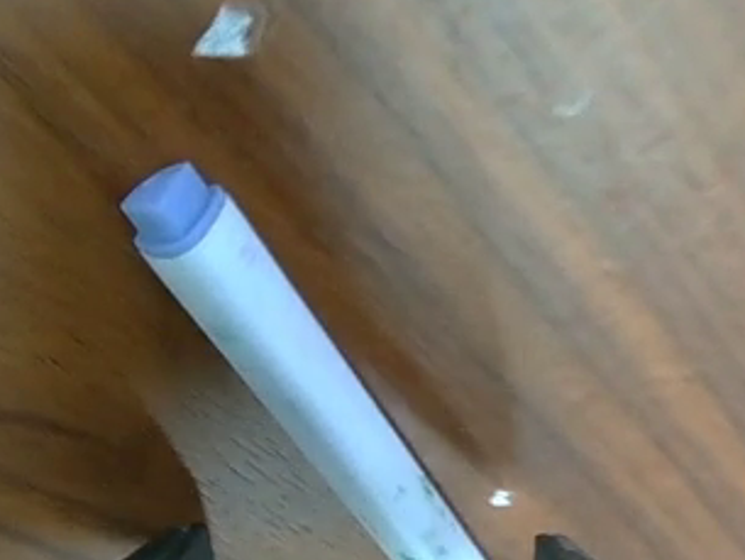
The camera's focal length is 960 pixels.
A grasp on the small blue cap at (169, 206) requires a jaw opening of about 0.012 meters.
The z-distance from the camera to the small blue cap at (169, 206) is 0.117 meters.
